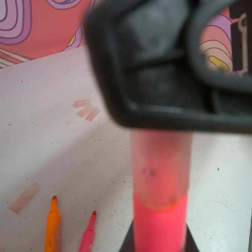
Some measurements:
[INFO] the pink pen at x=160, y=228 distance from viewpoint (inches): 2.2
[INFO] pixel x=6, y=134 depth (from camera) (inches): 14.0
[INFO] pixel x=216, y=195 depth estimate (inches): 10.2
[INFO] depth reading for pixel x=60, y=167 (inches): 12.0
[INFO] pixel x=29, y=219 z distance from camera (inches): 9.9
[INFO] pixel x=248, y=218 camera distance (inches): 9.1
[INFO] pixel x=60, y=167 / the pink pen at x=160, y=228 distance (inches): 11.1
